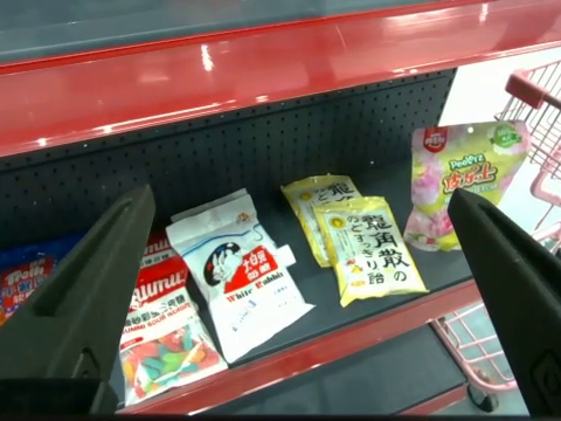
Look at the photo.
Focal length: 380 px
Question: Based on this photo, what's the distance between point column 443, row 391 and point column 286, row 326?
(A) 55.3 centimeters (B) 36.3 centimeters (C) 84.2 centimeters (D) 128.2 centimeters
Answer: (A)

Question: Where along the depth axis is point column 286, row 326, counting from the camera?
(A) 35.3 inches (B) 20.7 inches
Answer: (B)

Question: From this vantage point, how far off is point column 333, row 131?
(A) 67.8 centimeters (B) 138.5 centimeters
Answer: (A)

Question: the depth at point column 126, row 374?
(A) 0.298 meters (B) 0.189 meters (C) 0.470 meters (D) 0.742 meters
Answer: (C)

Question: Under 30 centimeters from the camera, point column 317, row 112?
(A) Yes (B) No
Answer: (B)

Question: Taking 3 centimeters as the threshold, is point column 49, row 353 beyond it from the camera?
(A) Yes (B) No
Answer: (A)

